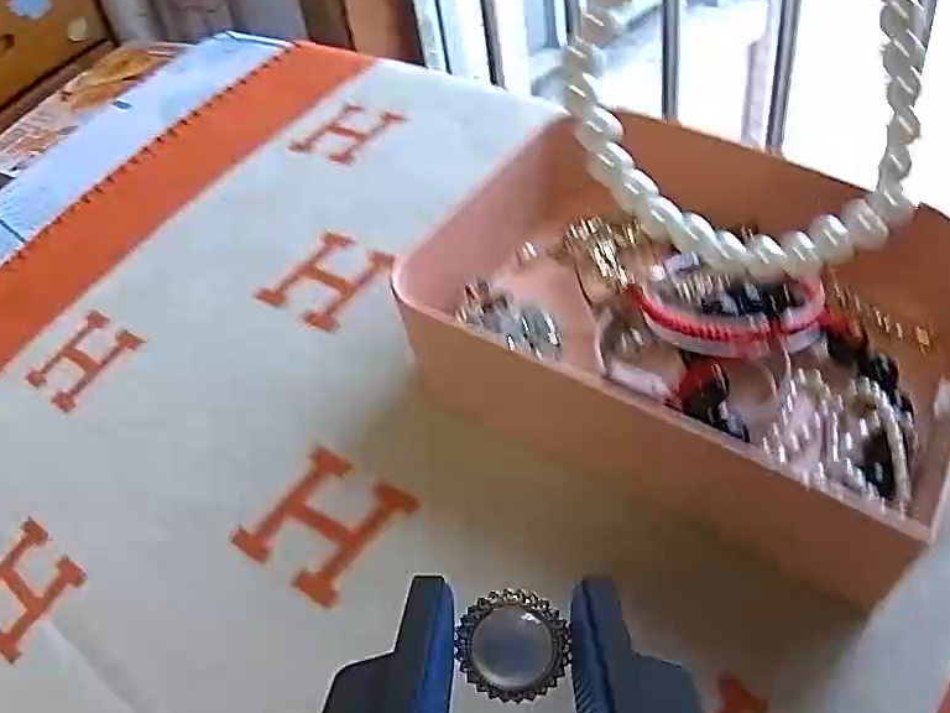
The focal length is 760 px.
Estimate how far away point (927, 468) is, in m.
0.20
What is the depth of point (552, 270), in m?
0.29
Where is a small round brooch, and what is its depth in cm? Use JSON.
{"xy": [513, 645], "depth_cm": 11.4}
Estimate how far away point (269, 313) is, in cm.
29.7
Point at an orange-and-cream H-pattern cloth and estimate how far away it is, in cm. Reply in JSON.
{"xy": [108, 437], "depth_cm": 26.9}
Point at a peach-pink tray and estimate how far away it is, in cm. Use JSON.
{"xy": [627, 423], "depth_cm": 20.5}
